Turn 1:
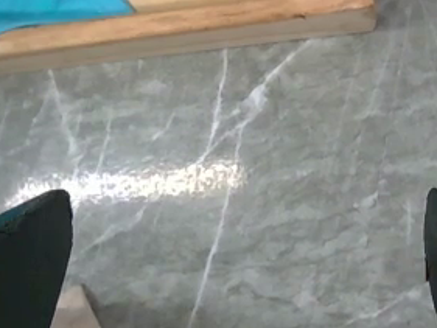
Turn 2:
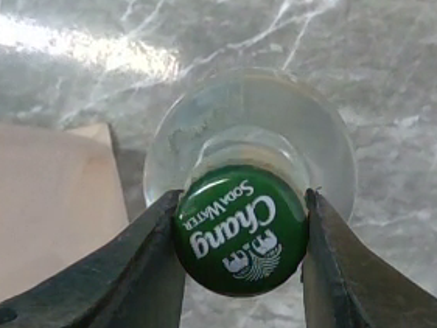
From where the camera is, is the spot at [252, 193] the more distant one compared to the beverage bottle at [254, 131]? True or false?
False.
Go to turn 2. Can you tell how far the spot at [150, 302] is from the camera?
Approx. 3.3 inches.
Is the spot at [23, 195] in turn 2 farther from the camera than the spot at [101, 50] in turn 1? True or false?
False.
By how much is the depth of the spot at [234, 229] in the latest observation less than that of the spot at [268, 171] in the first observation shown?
11.6 inches.
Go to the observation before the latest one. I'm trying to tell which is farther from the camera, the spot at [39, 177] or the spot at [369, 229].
The spot at [39, 177].
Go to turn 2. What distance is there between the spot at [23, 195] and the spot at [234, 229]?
Approx. 8.2 inches.
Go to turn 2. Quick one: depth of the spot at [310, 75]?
Approx. 16.6 inches.
